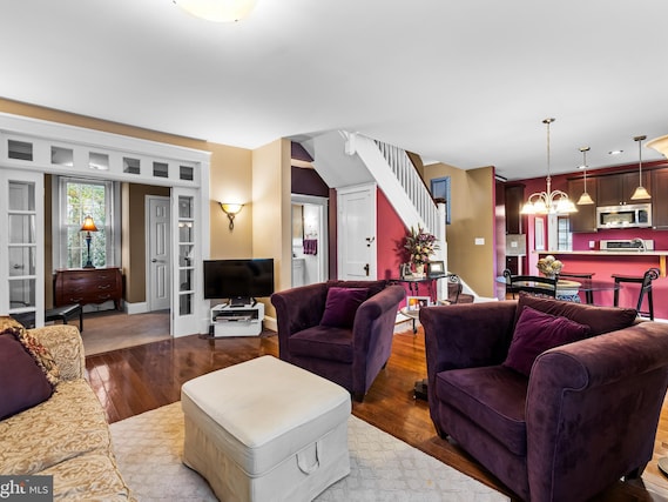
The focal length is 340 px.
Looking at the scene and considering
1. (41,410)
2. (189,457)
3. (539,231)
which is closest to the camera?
(41,410)

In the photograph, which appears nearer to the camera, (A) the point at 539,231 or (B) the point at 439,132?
(B) the point at 439,132

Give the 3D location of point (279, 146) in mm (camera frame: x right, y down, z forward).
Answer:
(-685, -1338, 4437)

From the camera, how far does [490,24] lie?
214 cm

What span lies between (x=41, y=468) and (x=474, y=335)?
2041 mm

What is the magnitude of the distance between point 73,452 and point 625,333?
225 centimetres

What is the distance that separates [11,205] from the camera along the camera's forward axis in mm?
3518

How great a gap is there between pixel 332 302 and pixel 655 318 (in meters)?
4.54

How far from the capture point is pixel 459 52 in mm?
2451

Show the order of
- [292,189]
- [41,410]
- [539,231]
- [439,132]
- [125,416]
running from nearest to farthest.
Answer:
[41,410] < [125,416] < [439,132] < [292,189] < [539,231]

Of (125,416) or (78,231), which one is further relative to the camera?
(78,231)

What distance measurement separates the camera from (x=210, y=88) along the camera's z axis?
3075 mm

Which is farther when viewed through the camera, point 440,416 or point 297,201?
point 297,201

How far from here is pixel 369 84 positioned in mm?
2960

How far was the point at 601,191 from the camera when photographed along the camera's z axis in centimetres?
627

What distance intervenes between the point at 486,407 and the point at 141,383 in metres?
2.79

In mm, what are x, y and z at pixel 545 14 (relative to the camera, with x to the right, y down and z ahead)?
(1281, -1429, 2035)

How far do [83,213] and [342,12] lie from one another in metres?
6.16

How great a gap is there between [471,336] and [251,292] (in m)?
3.09

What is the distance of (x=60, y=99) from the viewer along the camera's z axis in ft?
10.9

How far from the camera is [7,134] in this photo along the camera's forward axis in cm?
341

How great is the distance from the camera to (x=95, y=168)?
3872 millimetres

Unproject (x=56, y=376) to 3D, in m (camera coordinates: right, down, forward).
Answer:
(-1.41, 0.64, 1.82)
